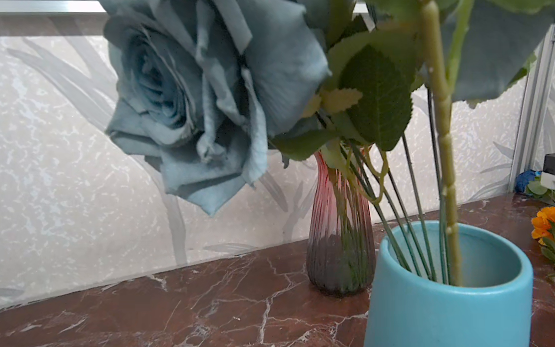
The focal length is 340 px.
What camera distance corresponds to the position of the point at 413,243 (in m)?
0.186

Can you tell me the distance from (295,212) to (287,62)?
0.577m

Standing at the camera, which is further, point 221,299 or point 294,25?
point 221,299

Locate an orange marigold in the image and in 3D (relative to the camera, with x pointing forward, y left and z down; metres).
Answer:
(545, 224), at (0.563, -0.471, 0.084)

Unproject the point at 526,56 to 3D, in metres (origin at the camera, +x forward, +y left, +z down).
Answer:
(0.104, -0.079, -0.034)

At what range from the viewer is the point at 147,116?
12.9 centimetres

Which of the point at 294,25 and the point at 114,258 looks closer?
the point at 294,25

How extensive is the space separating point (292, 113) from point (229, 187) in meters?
0.037

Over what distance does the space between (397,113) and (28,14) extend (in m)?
0.499

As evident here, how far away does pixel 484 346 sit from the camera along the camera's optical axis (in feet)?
0.438

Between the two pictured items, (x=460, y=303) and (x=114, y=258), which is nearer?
(x=460, y=303)

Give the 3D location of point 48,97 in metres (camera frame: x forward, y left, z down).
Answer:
(0.501, 0.323, -0.099)

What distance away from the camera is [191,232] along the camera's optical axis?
2.013ft

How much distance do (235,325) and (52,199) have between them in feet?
1.111

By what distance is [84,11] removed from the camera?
1.496ft

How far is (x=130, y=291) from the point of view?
1.707 ft

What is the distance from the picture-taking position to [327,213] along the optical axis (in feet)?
1.512

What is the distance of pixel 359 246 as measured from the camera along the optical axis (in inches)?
18.34
